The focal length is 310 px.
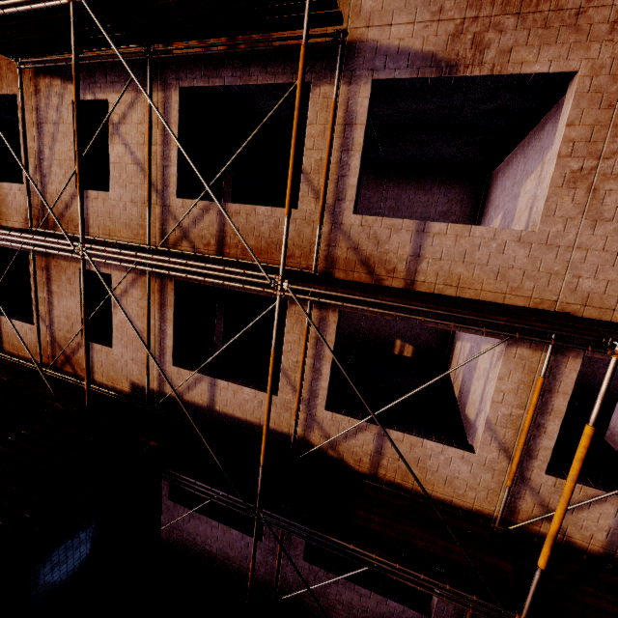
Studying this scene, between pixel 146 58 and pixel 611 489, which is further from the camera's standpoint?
pixel 146 58

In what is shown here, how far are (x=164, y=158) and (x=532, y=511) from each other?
10043mm

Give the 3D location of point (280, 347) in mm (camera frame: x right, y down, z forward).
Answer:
(-1193, 1597, 12938)

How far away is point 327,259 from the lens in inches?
235

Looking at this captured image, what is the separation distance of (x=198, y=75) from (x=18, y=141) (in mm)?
13500

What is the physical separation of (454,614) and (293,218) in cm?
870

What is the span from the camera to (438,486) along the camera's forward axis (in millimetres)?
6004

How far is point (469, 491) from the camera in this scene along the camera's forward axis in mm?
5828

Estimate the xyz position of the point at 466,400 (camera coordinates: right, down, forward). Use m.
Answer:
(4.49, 2.59, 8.78)

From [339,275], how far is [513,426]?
4.05 metres

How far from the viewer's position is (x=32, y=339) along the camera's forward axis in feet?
30.8

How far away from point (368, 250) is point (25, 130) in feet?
29.8

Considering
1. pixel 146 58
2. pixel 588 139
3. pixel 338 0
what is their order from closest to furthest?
pixel 588 139 → pixel 338 0 → pixel 146 58

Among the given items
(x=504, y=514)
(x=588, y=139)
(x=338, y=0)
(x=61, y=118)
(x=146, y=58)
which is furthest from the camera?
(x=61, y=118)

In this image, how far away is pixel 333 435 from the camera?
657 cm

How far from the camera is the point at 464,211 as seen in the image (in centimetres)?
1206

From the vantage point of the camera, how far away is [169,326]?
24.7 feet

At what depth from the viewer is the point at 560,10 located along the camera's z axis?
4305 mm

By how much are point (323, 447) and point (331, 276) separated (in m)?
3.70

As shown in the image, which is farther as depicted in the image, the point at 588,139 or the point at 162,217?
the point at 162,217

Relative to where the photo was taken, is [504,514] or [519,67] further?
[504,514]

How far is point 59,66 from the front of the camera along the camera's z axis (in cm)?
732

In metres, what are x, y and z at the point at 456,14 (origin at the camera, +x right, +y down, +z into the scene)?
(2.24, -4.48, 4.69)
